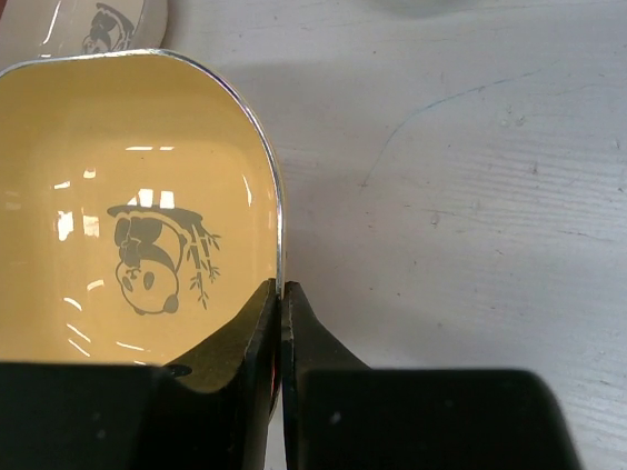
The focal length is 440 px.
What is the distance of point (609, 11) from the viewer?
18.0cm

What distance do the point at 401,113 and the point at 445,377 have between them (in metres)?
0.199

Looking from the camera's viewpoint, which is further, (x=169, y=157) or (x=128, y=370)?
(x=169, y=157)

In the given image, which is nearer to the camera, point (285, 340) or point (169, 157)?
point (285, 340)

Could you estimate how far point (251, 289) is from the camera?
0.172 metres

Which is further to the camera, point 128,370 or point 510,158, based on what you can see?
point 510,158

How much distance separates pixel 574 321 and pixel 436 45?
0.139 meters

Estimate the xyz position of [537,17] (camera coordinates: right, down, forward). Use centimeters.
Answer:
(9.7, -9.4, 19.2)

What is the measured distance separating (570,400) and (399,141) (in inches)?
5.35

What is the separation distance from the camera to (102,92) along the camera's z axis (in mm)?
166

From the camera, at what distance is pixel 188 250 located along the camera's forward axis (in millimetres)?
178

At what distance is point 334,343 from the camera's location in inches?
3.59

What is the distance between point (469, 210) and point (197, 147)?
12.3cm

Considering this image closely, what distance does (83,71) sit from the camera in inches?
6.11

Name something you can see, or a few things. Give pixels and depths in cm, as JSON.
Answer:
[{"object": "yellow plate", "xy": [110, 216], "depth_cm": 18.7}]

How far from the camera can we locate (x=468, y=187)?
20.2cm

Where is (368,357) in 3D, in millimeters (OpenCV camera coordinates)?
(28, 62, 219)

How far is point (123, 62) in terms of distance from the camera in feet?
0.486
